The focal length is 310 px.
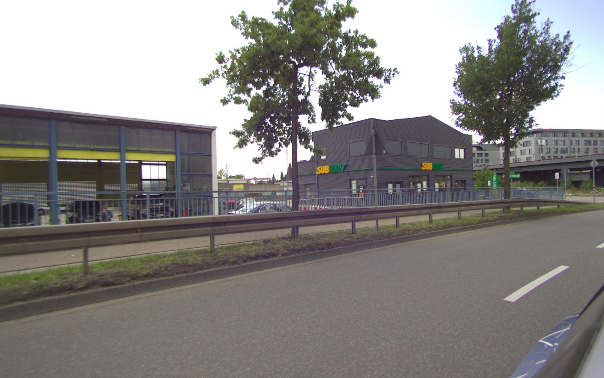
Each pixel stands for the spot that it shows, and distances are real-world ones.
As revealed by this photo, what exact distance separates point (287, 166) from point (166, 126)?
38197 millimetres

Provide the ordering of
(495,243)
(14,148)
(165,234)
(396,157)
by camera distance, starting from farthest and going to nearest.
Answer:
(396,157) → (14,148) → (495,243) → (165,234)

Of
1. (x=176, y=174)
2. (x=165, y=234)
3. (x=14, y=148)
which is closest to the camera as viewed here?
(x=165, y=234)

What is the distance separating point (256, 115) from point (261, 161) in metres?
1.14

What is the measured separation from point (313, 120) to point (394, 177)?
19360 millimetres

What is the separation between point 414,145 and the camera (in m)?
28.6

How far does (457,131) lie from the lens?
33657 millimetres

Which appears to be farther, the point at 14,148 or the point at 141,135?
the point at 141,135

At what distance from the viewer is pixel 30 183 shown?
23.2 metres

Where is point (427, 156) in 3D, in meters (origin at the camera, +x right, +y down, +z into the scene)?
(12.39, -2.62, 29.81)

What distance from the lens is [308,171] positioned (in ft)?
103

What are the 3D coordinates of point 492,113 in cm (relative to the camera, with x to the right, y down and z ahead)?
(872, -310, 1402)

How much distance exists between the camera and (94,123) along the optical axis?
17.1m

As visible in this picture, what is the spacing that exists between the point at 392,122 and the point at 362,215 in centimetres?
2042

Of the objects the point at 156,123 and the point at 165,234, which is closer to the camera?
the point at 165,234

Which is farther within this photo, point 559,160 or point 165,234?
point 559,160

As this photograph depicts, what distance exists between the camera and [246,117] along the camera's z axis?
843cm

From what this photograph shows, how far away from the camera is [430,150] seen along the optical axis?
30.1 meters

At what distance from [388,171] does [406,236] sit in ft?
60.7

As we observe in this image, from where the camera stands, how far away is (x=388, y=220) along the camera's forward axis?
12176mm

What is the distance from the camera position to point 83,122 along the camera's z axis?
16.8 m

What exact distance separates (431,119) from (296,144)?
26682 millimetres

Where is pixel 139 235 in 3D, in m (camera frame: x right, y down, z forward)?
(-2.39, 0.73, 4.72)
